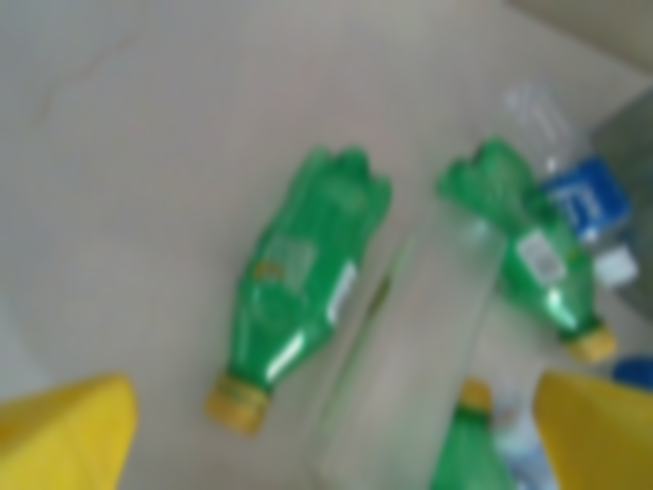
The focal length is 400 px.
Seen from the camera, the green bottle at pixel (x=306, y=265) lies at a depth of 20 cm.
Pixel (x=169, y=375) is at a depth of 22 cm.
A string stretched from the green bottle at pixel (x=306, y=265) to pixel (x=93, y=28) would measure 23 cm.
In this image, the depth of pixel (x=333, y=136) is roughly 30 cm.
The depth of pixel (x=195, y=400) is 22 cm.
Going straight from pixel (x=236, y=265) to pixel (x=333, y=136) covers 12 cm.
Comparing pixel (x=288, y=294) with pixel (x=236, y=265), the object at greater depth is pixel (x=236, y=265).
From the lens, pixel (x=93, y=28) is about 27 cm away.
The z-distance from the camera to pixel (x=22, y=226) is 22 cm.
